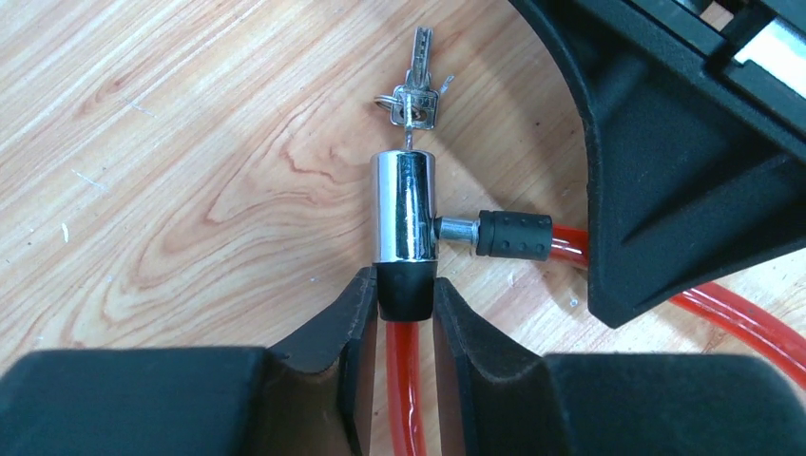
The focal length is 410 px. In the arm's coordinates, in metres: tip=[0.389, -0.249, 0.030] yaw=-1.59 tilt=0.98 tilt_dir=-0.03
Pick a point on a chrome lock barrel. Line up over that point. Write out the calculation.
Chrome lock barrel: at (404, 204)
Where the gripper would land: (408, 283)
Offset right in the image: about -0.003 m
Offset up in the image: about 0.027 m
Image right, in the arm's axes = (cos(yaw), sin(yaw)) = (cos(-1.59), sin(-1.59)) = (-0.019, -1.000)
Image up, in the arm's axes = (-sin(yaw), cos(yaw)) = (1.000, -0.019)
Move = offset right * image right + offset up * image up = -0.003 * (-0.019, -1.000) + 0.027 * (1.000, -0.019) = (0.027, 0.002) m
New position = tip + move = (0.389, -0.249) + (0.027, 0.002) = (0.416, -0.247) m
Length of the move = sqrt(0.027^2 + 0.002^2) = 0.027 m
Lined up before moving (within 0.02 m)? 0.027 >= 0.02, so no
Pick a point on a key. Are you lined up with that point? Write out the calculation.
Key: at (416, 104)
Where the gripper would land: (408, 283)
Offset right in the image: about 0.002 m
Offset up in the image: about 0.069 m
Image right, in the arm's axes = (cos(yaw), sin(yaw)) = (cos(-1.59), sin(-1.59)) = (-0.019, -1.000)
Image up, in the arm's axes = (-sin(yaw), cos(yaw)) = (1.000, -0.019)
Move = offset right * image right + offset up * image up = 0.002 * (-0.019, -1.000) + 0.069 * (1.000, -0.019) = (0.069, -0.003) m
New position = tip + move = (0.389, -0.249) + (0.069, -0.003) = (0.458, -0.252) m
Length of the move = sqrt(0.069^2 + (-0.003)^2) = 0.069 m
Lined up (within 0.02 m)? 0.069 >= 0.02, so no
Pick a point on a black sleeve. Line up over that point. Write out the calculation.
Black sleeve: at (513, 235)
Where the gripper would land: (408, 283)
Offset right in the image: about 0.038 m
Offset up in the image: about 0.018 m
Image right, in the arm's axes = (cos(yaw), sin(yaw)) = (cos(-1.59), sin(-1.59)) = (-0.019, -1.000)
Image up, in the arm's axes = (-sin(yaw), cos(yaw)) = (1.000, -0.019)
Move = offset right * image right + offset up * image up = 0.038 * (-0.019, -1.000) + 0.018 * (1.000, -0.019) = (0.017, -0.038) m
New position = tip + move = (0.389, -0.249) + (0.017, -0.038) = (0.406, -0.287) m
Length of the move = sqrt(0.017^2 + (-0.038)^2) = 0.042 m
Lined up before moving (within 0.02 m)? 0.042 >= 0.02, so no
